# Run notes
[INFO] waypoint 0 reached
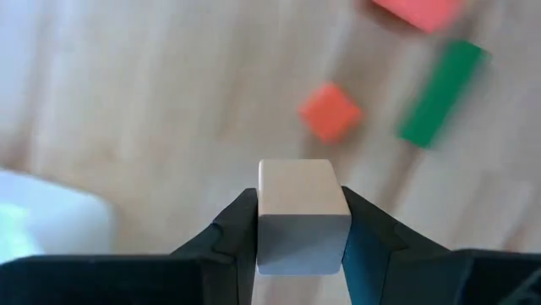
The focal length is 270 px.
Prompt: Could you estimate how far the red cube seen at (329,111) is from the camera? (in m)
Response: 0.183 metres

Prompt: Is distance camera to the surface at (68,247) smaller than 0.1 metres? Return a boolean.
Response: False

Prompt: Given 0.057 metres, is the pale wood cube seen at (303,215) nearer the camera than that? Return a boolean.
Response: False

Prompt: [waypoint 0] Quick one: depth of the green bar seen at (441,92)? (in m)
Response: 0.188 metres

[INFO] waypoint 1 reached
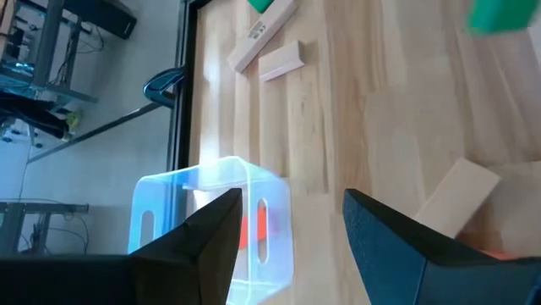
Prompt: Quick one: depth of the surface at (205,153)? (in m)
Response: 0.407 metres

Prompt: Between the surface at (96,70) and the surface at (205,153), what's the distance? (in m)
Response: 3.599 metres

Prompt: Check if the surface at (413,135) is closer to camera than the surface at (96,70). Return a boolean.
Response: True

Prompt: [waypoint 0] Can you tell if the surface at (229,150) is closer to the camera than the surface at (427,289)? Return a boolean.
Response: False

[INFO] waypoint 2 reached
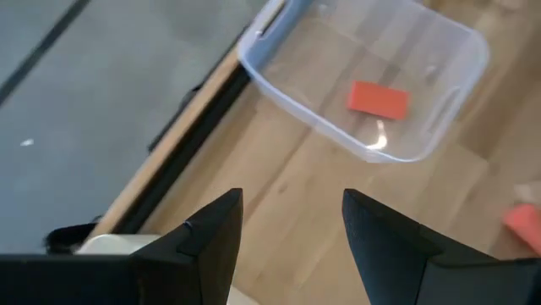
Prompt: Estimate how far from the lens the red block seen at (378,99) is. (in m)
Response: 0.305 metres

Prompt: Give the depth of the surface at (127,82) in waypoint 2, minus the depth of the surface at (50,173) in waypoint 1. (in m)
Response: -2.214 metres

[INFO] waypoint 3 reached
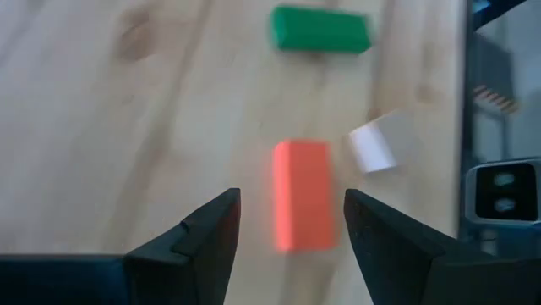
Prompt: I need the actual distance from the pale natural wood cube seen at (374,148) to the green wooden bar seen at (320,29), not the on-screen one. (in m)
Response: 0.087 metres

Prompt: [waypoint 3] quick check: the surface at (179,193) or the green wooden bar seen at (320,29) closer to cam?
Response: The surface at (179,193)

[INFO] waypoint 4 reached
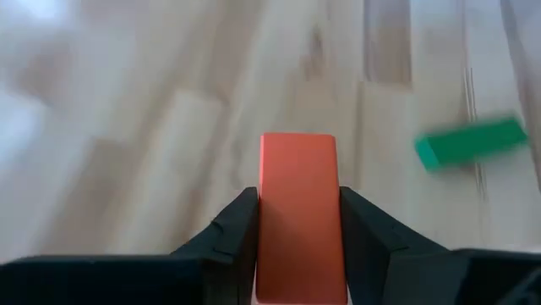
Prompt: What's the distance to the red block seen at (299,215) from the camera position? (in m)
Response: 0.092 metres

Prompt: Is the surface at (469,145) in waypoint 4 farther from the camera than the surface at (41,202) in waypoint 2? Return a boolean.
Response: False

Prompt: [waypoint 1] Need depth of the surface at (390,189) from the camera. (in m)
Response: 0.245 metres

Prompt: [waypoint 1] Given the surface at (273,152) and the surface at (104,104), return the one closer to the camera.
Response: The surface at (273,152)

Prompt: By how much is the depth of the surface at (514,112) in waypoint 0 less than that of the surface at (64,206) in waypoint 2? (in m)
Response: 0.924 metres

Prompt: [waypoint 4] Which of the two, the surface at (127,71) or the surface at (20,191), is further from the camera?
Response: The surface at (127,71)

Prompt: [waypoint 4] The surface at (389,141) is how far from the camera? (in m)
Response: 0.192 metres

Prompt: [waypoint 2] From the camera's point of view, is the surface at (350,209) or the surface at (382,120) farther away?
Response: The surface at (382,120)

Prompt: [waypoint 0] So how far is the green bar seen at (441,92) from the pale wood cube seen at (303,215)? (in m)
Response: 0.163 metres

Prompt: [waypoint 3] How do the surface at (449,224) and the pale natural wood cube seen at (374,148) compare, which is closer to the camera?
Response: The pale natural wood cube seen at (374,148)

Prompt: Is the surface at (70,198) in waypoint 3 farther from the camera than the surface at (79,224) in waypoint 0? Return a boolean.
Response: False

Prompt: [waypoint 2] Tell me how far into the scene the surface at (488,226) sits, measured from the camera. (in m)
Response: 0.286 metres

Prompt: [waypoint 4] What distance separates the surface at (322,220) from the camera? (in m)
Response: 0.092 metres

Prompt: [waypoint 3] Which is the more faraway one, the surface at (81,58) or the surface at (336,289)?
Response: The surface at (336,289)

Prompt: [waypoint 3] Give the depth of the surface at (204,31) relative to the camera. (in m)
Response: 0.168 metres

